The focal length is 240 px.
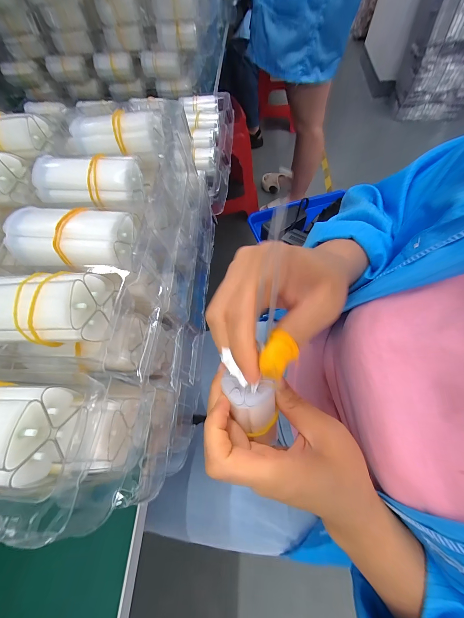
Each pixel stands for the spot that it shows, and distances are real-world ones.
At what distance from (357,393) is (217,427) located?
0.12 m

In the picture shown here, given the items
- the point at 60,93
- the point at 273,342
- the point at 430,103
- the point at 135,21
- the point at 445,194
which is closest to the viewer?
the point at 273,342

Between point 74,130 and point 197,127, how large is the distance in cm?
25.7

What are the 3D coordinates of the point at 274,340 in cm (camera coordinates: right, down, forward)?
(2.3, 1.8, 13.3)

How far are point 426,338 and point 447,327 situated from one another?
1.3 cm

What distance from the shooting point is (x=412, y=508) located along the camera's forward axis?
15.0 cm

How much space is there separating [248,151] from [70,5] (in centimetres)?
81.0

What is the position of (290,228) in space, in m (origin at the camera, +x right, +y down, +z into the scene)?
(0.155, -0.215, 0.644)

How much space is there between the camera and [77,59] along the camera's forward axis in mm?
443

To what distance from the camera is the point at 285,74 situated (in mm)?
839

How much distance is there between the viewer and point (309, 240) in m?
0.26

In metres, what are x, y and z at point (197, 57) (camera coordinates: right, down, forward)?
(-0.061, -0.440, 0.424)

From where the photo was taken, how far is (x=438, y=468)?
14.4 cm

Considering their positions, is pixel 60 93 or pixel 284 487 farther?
pixel 60 93

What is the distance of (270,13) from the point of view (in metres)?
0.70

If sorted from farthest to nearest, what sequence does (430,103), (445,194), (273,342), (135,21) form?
(430,103) → (135,21) → (445,194) → (273,342)

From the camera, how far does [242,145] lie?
1.04 m

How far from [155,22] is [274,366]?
0.59m

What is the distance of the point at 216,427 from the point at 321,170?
171.9 cm

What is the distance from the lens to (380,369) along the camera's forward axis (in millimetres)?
180

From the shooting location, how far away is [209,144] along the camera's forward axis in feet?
1.20

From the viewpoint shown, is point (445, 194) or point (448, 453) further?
point (445, 194)

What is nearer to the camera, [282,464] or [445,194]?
[282,464]
